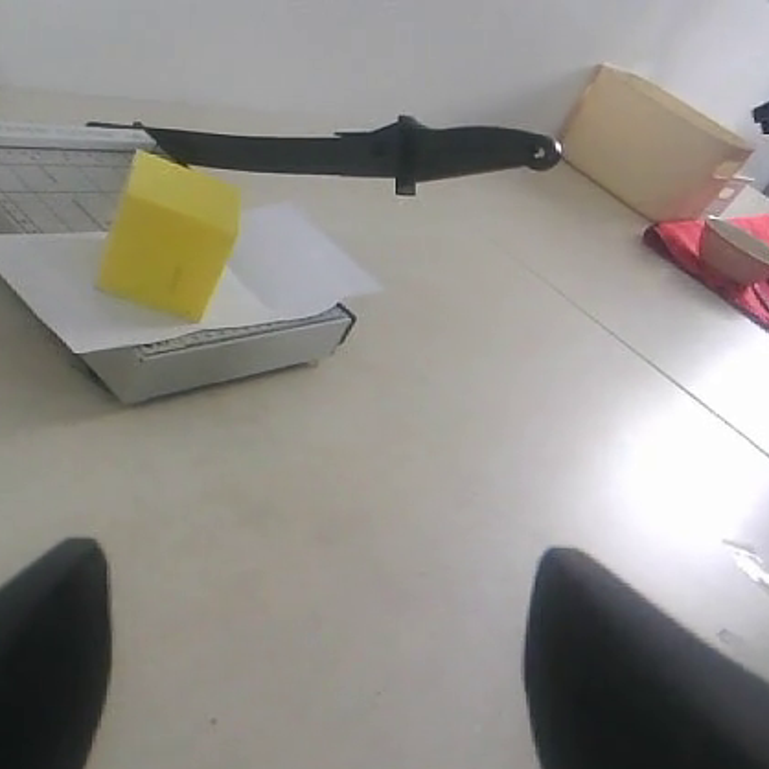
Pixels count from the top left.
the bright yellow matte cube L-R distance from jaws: 7.1 cm to the left.
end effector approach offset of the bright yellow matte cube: 36.1 cm.
